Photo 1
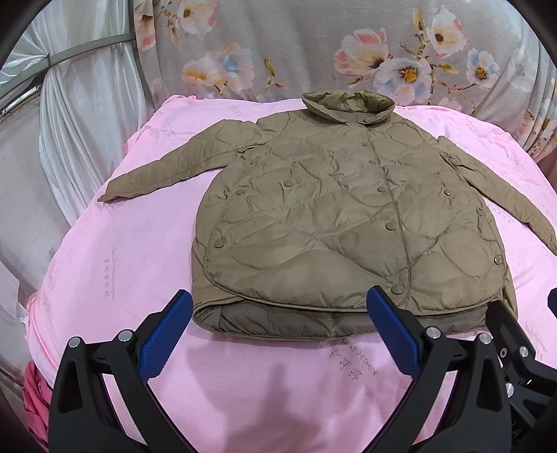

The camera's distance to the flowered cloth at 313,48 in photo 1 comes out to forty-eight centimetres.
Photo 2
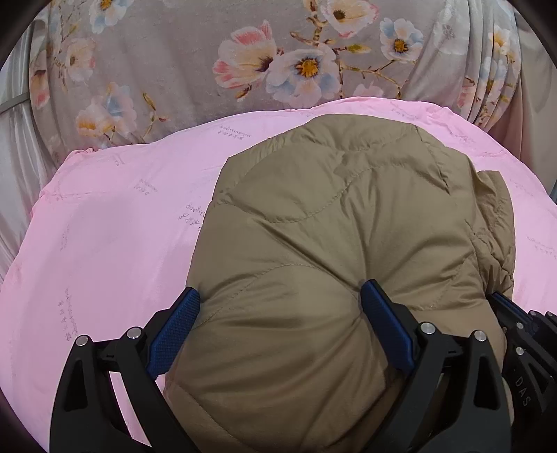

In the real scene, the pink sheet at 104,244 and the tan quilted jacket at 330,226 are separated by thirty-three centimetres, point to point.
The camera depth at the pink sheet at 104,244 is twenty-five centimetres.
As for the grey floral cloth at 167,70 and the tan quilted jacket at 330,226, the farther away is the grey floral cloth.
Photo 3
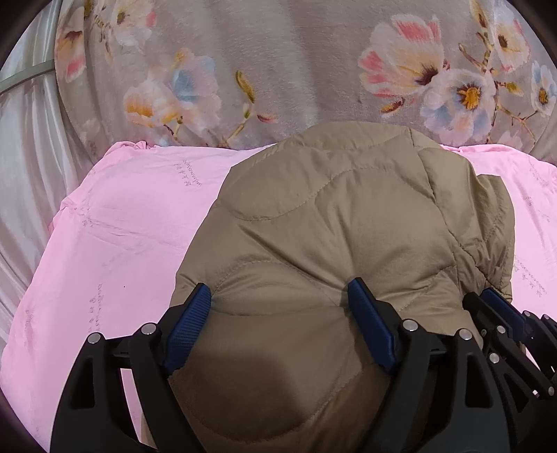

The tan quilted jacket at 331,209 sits twelve centimetres from the camera.
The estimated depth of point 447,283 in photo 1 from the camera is seventeen centimetres.
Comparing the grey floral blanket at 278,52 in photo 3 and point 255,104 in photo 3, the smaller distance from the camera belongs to the grey floral blanket at 278,52 in photo 3.
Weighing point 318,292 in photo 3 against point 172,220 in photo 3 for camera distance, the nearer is point 318,292 in photo 3.
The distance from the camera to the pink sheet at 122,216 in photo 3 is twenty-seven centimetres.
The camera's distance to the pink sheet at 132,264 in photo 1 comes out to twenty-seven centimetres.
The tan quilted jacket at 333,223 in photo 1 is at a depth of twenty-six centimetres.
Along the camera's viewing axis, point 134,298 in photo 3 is nineteen centimetres out.
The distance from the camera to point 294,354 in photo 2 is eight centimetres.
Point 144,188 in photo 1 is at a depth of forty centimetres.
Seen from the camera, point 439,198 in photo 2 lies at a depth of eleven centimetres.
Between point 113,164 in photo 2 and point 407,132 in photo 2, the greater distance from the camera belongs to point 113,164 in photo 2.
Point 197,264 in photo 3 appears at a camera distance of twelve centimetres.
